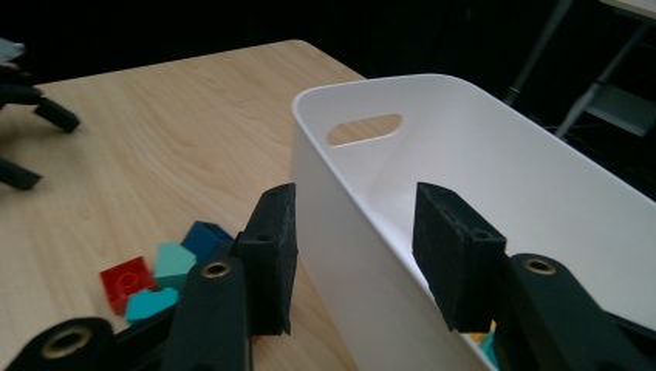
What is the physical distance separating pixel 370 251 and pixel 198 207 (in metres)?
0.226

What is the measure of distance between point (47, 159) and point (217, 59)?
30.9cm

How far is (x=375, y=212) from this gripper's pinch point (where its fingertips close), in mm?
258

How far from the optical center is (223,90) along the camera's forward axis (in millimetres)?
505

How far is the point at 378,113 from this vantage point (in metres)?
0.301

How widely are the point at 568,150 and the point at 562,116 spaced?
2026 mm

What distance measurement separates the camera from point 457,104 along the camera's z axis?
0.311m

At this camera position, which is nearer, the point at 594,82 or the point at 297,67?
the point at 297,67

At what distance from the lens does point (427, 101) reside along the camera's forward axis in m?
0.315

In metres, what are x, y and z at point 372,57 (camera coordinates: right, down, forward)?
(0.216, -0.612, 1.592)

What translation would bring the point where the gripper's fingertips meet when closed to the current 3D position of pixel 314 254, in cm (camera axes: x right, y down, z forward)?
(-1.8, 4.4, 14.7)

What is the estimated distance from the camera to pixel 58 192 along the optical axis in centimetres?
32.8

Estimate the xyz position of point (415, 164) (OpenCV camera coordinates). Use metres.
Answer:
(0.095, -0.024, 0.359)

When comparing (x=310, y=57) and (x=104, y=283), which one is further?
(x=310, y=57)

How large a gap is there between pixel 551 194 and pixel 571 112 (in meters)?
1.786

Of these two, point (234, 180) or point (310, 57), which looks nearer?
point (234, 180)

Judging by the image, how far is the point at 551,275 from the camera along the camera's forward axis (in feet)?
0.207

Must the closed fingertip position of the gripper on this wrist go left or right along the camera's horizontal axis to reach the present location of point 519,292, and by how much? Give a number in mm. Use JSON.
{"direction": "right", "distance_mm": 27}

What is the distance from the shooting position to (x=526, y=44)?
187.4 cm

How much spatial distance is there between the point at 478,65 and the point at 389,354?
210.1 centimetres

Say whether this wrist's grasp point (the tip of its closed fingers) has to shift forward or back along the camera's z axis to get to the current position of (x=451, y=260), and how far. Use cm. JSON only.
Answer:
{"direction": "back", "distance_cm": 3.4}

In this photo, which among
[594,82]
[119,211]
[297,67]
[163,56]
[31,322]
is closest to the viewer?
[31,322]

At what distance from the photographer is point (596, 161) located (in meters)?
1.791

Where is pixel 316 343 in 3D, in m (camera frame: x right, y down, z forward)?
(-0.008, 0.124, 0.263)

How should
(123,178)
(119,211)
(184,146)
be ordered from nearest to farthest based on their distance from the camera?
(119,211) < (123,178) < (184,146)

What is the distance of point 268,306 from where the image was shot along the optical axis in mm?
74

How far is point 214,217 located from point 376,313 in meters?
0.207
